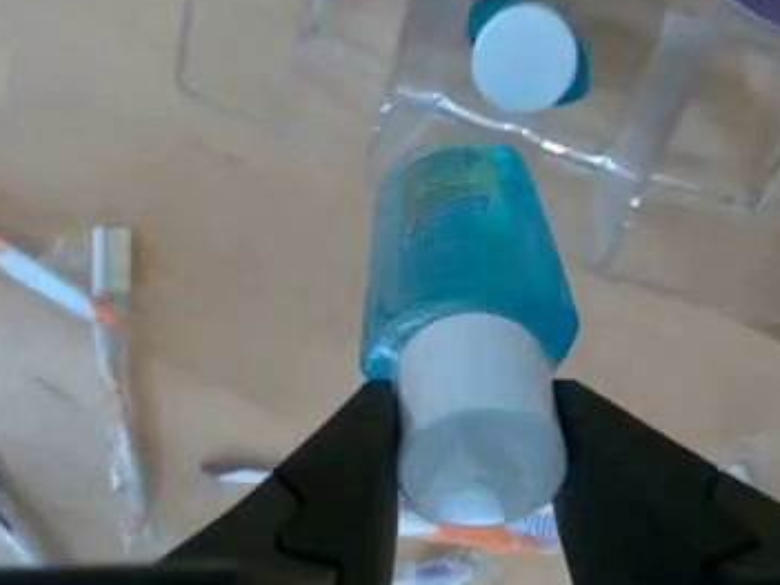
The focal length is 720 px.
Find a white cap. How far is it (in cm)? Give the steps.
Position in the image: (527, 47)
Edges: (472, 57), (576, 57)
Apparent size = 576 - 472 = 104 px
Real size ≈ 2.3 cm
Distance from the camera = focal length · real size / apparent size = 720 · 2.3 / 104 = 15.9 cm
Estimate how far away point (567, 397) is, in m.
0.10
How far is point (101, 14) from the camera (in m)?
0.27
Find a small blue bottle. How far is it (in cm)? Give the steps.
Position in the image: (472, 316)
Edges: (364, 325), (572, 341)
Apparent size = √((572 - 364)² + (341 - 325)²) = 209 px
Real size ≈ 3.2 cm
Distance from the camera = focal length · real size / apparent size = 720 · 3.2 / 209 = 11.0 cm
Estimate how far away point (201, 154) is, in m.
0.29
